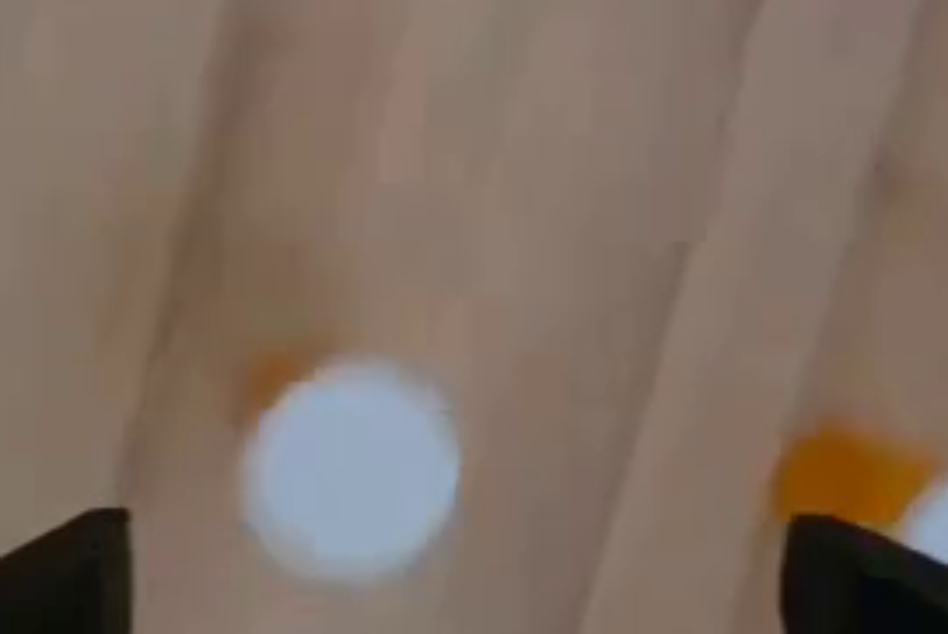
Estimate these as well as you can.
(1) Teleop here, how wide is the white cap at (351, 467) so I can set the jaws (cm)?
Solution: 4.8
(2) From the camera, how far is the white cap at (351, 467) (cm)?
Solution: 23.5
